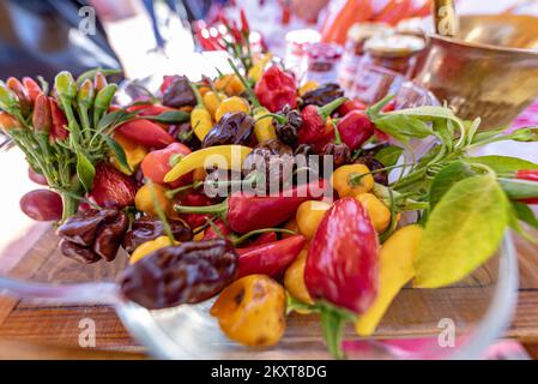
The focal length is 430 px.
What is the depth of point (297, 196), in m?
0.240
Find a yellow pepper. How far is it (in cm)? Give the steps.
Location: (391, 275)
Endpoints: (364, 335), (413, 225)
Size in pixels = √((413 − 364)² + (335 − 225)²) = 120 px
Physical size ≈ 5.8 cm
Depth = focal length × physical size ÷ size in pixels = 430 × 5.8 ÷ 120 = 20.8 cm
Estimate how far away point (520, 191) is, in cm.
18.9
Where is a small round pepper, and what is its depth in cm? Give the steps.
Location: (252, 311)
Endpoints: (219, 295), (284, 327)
Size in pixels = √((284 − 219)² + (327 − 295)²) = 72 px
Physical size ≈ 3.3 cm
Depth = focal length × physical size ÷ size in pixels = 430 × 3.3 ÷ 72 = 19.7 cm
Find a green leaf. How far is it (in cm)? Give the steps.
Location: (461, 232)
Endpoints: (423, 287), (496, 181)
Size in pixels = √((496 − 423)² + (287 − 181)²) = 129 px
Physical size ≈ 5.6 cm
Depth = focal length × physical size ÷ size in pixels = 430 × 5.6 ÷ 129 = 18.7 cm
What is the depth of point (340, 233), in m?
0.198
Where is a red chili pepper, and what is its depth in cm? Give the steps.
Location: (343, 267)
Endpoints: (334, 355), (349, 198)
Size in pixels = √((349 − 334)² + (355 − 198)²) = 158 px
Physical size ≈ 7.0 cm
Depth = focal length × physical size ÷ size in pixels = 430 × 7.0 ÷ 158 = 19.1 cm
